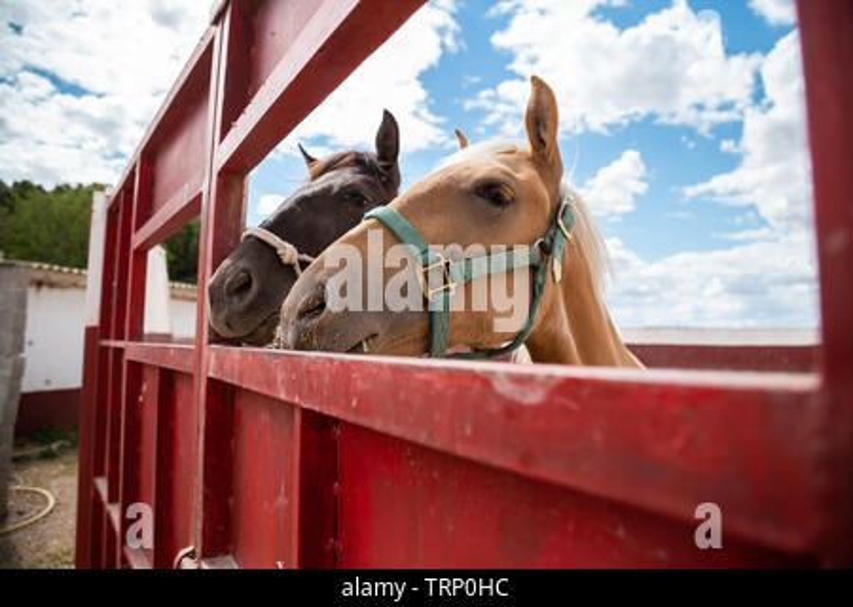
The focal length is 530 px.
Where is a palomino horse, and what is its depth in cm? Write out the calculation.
Position in the image: (486, 222)
Endpoints: (281, 321), (592, 226)
Span in pixels = sqrt((592 - 281)^2 + (321 - 226)^2) = 325 px
True span: about 63.0 cm
Distance from the camera = focal length * true span / span in pixels = 530 * 63.0 / 325 = 102.7 cm
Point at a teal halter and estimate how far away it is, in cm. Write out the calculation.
Position in the image: (478, 272)
Endpoints: (419, 281), (562, 264)
Span in pixels = sqrt((562 - 419)^2 + (281 - 264)^2) = 144 px
True span: about 26.5 cm
Distance from the camera = focal length * true span / span in pixels = 530 * 26.5 / 144 = 97.5 cm
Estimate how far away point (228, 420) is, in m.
0.993
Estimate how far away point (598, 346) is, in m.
1.190
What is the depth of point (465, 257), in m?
0.979
